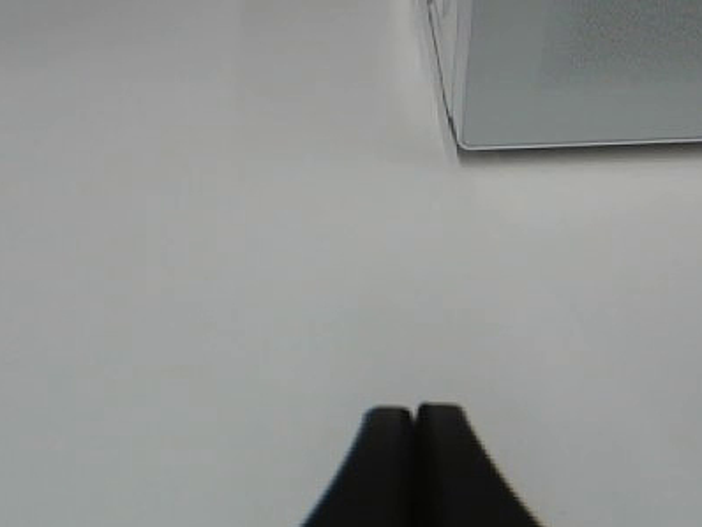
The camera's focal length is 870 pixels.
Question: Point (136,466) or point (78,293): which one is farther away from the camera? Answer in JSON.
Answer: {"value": "point (78,293)"}

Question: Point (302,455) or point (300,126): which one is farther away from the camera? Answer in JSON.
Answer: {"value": "point (300,126)"}

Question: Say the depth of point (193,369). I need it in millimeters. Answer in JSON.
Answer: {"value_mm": 429}

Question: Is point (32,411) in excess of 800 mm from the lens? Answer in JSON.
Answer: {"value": false}

